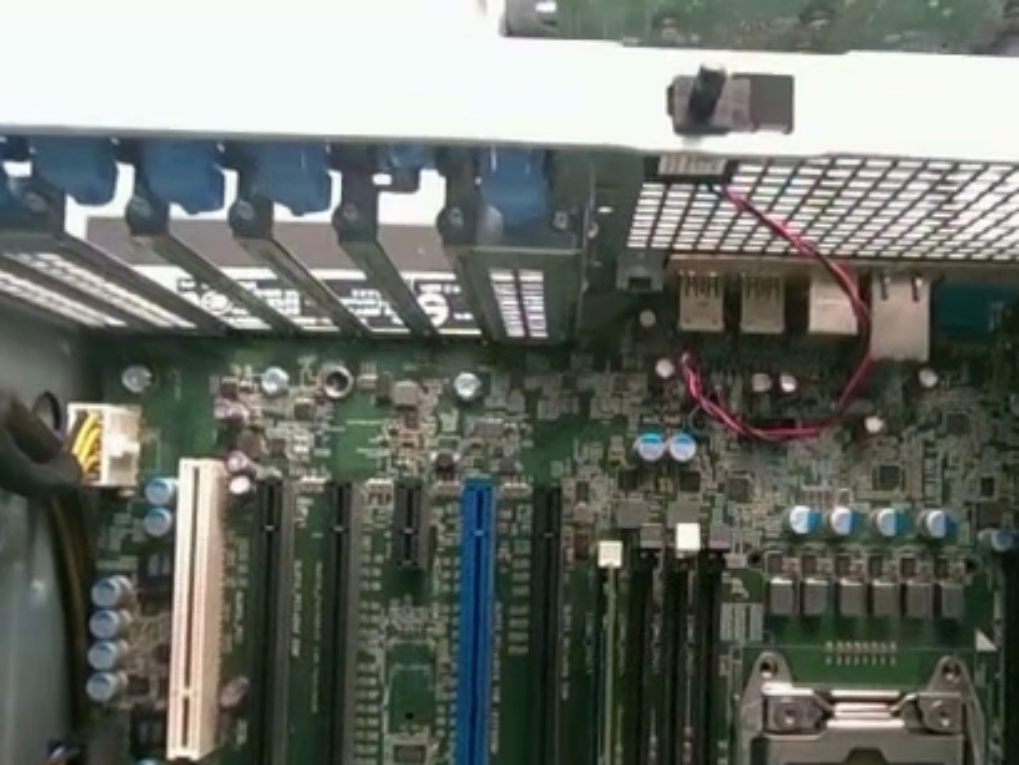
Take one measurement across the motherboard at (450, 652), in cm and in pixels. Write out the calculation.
Actual span ≈ 27.1 cm
Edge pixels: (94, 677), (999, 615)
Apparent span = √((999 - 94)² + (677 - 615)²) = 907 px
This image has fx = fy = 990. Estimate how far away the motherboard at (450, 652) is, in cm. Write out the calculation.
Depth = focal length × actual span / apparent span = 990 × 27.1 / 907 = 29.6 cm
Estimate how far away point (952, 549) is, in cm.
30.0
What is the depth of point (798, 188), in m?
0.21
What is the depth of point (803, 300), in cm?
28.7
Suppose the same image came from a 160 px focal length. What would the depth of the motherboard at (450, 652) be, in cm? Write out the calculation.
Depth = focal length × actual span / apparent span = 160 × 27.1 / 907 = 4.8 cm
